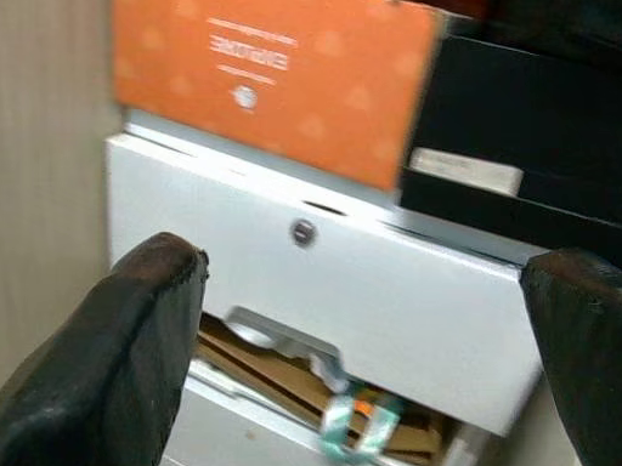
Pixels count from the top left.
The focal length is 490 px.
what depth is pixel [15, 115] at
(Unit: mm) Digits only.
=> 368
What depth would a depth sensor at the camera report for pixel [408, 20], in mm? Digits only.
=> 318
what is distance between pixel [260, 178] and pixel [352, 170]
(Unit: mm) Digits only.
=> 79
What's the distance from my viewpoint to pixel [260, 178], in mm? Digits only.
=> 405
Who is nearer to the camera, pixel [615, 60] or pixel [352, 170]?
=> pixel [615, 60]
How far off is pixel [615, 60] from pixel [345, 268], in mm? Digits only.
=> 229
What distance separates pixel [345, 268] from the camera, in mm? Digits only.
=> 397
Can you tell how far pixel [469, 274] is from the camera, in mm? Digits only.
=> 358
